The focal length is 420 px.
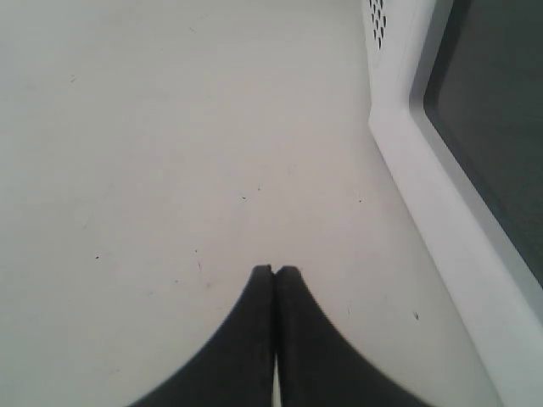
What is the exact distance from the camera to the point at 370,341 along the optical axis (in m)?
0.24

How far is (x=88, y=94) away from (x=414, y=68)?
12.86 inches

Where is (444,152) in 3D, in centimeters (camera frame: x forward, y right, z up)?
(27.7, 11.5, 2.1)

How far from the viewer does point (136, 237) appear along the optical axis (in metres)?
0.30

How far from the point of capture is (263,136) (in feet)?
1.27

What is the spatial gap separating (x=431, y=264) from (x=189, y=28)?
442 millimetres

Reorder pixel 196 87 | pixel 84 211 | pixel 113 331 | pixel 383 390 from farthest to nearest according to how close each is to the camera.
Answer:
pixel 196 87, pixel 84 211, pixel 113 331, pixel 383 390

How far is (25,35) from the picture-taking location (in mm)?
548

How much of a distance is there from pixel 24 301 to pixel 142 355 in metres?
0.09

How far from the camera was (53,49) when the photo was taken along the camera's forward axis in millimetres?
518

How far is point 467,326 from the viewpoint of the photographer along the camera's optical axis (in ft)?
0.82

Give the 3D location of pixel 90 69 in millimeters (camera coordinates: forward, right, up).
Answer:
(482, -206, 132)

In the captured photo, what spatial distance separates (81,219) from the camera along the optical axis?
1.035 feet

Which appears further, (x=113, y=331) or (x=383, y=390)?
(x=113, y=331)

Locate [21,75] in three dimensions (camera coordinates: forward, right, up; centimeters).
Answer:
(47.2, -27.8, 12.2)

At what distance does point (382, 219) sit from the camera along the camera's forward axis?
12.34 inches

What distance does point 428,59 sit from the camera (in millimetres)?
298

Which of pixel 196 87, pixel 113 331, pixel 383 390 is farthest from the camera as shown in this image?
pixel 196 87

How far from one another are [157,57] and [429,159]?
357mm

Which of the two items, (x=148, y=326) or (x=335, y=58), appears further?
(x=335, y=58)

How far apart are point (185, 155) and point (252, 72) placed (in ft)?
0.52

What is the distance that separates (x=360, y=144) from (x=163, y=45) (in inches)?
11.63

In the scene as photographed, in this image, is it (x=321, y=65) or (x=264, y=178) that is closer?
(x=264, y=178)
